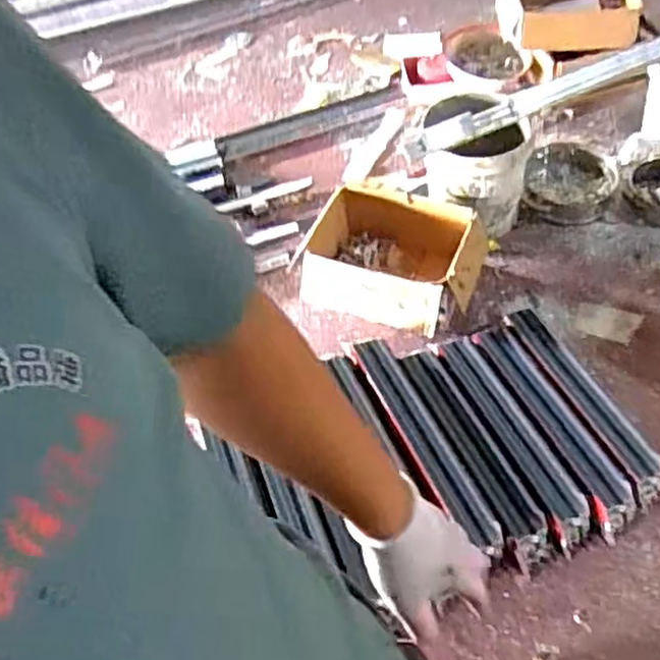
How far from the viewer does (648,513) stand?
4.769 ft

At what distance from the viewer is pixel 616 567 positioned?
4.671ft

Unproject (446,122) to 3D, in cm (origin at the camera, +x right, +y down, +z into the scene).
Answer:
(30.2, -53.7, 182.7)

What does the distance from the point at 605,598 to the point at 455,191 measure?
3.301ft

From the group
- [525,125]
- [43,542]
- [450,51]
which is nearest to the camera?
[43,542]

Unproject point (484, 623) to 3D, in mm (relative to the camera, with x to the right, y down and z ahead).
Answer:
(293, 546, 1406)

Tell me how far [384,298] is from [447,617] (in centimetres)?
70.0

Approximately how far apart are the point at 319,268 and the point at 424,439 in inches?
19.55

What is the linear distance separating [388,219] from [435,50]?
951 mm

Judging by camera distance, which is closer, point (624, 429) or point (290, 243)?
point (624, 429)

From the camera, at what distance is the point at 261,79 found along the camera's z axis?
2.803m

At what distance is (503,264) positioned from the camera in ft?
6.276

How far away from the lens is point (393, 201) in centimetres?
194.5

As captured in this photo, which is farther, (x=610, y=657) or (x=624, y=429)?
(x=624, y=429)

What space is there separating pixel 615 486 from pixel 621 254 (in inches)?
29.11

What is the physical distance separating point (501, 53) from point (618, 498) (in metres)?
1.560

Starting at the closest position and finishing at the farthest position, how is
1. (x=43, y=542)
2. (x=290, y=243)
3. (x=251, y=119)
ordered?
(x=43, y=542), (x=290, y=243), (x=251, y=119)

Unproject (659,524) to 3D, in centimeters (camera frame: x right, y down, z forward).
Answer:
(66.2, 38.7, 145.4)

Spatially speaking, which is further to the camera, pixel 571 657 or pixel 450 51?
pixel 450 51

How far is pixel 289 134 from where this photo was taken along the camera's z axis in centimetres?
243.7

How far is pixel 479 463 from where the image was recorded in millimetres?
1518

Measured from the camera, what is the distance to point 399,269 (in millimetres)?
1948

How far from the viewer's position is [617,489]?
4.675 ft
